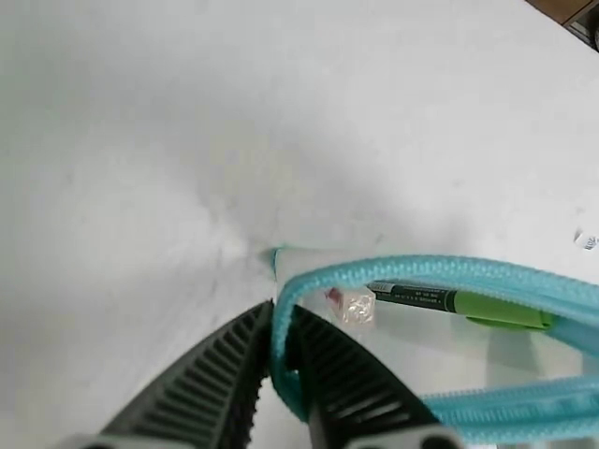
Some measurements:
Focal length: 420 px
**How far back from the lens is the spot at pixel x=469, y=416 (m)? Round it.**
0.11 m

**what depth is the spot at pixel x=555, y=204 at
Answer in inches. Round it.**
14 in

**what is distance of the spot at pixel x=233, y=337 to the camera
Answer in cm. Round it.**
12 cm

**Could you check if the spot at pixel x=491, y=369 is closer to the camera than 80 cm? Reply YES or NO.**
YES

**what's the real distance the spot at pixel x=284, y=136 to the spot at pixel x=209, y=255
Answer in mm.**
103 mm

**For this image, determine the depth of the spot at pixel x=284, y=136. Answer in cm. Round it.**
31 cm

